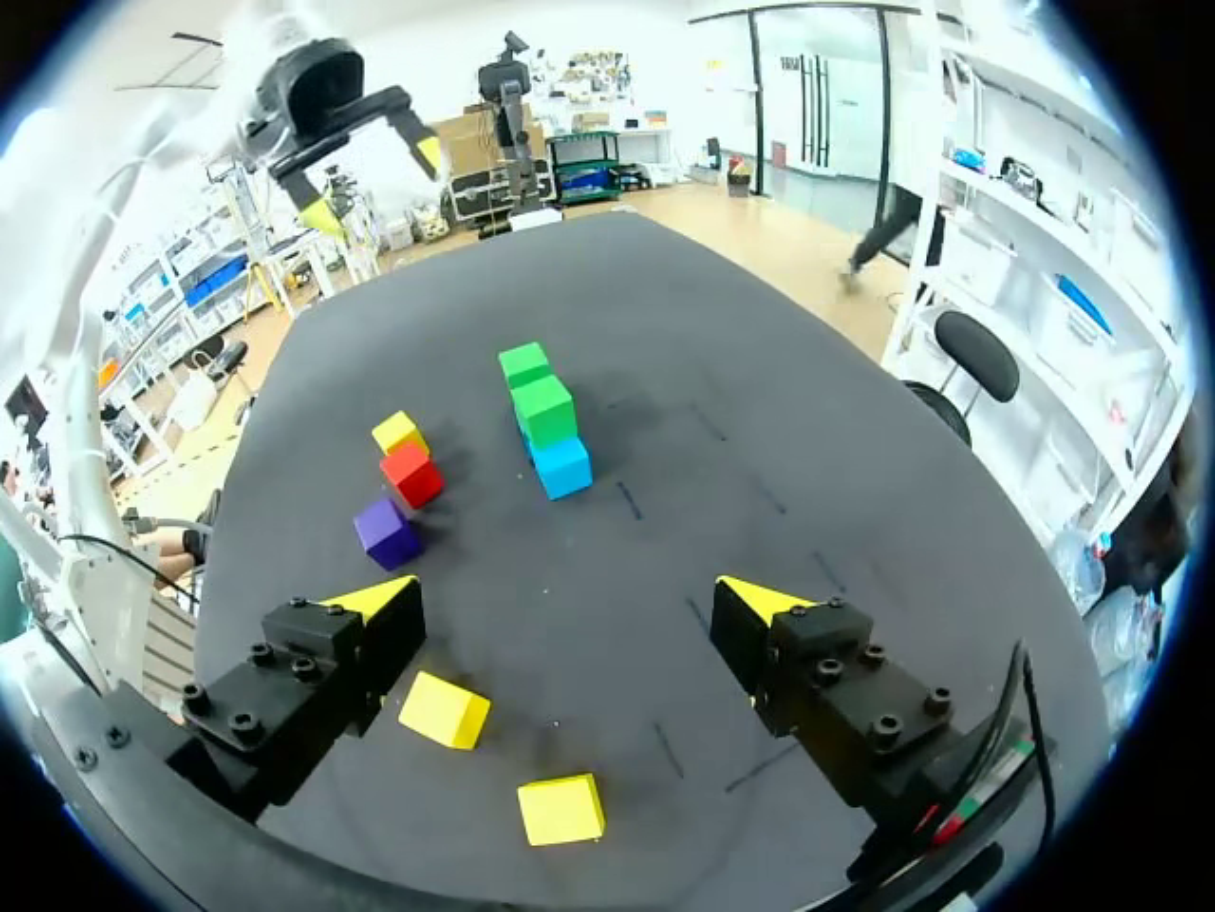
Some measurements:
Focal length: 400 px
If the image is covered over from the bottom upward, is the green cube at (542,403) hidden before the purple cube at (390,542)?
Answer: No.
Under the convention that brightness falls off with distance from the lens in a depth image, which object shows up more brightly, the yellow cube at (441,711) or the purple cube at (390,542)?
Answer: The yellow cube.
After rotating the image 180 degrees, would the yellow cube at (441,711) be shown lower than the green cube at (542,403)?
Answer: No.
A caption banner slides in from one edge of the photo. From which edge, top or bottom, must it come to cover the yellow cube at (441,711) before the purple cube at (390,542)?
Answer: Bottom.
